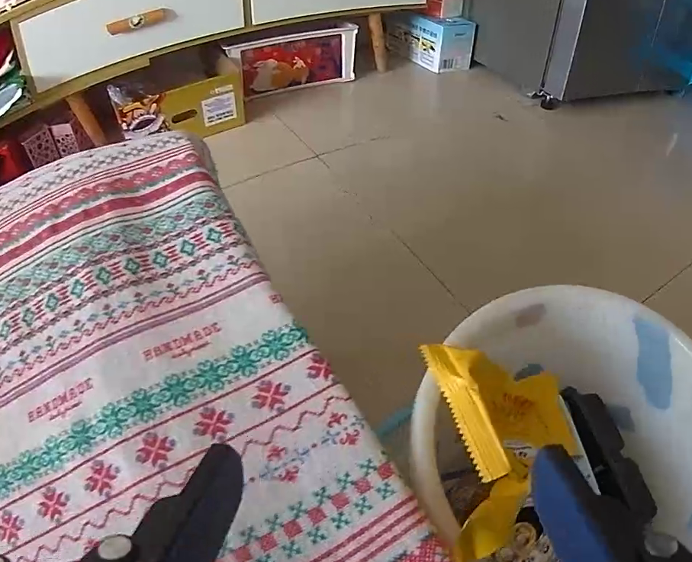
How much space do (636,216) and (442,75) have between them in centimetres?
69.4

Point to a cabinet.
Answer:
(222, 4)

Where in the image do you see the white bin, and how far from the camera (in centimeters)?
(658, 338), 23.2 centimeters

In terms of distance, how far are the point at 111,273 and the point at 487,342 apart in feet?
0.71

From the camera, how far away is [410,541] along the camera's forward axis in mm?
157

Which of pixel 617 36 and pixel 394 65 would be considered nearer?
pixel 617 36

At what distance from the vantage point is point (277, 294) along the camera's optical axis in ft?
0.80

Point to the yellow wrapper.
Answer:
(494, 431)

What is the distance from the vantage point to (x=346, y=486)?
0.570ft

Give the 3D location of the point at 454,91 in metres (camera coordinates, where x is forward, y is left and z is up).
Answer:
(1.154, -0.276, 0.510)

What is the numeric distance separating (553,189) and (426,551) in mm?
846

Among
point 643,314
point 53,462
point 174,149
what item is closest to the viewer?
point 53,462

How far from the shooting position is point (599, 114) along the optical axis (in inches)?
44.46

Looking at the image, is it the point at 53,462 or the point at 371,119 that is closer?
the point at 53,462

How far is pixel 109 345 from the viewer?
0.701 ft

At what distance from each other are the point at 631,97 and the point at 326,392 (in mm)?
1552

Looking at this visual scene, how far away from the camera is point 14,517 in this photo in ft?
0.49

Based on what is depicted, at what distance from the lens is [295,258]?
716mm

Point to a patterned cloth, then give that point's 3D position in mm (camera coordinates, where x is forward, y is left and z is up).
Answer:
(101, 347), at (213, 124, -30)

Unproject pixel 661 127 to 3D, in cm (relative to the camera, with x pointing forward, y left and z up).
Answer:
(113.0, -92.7, 49.4)

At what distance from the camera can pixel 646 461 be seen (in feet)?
0.84
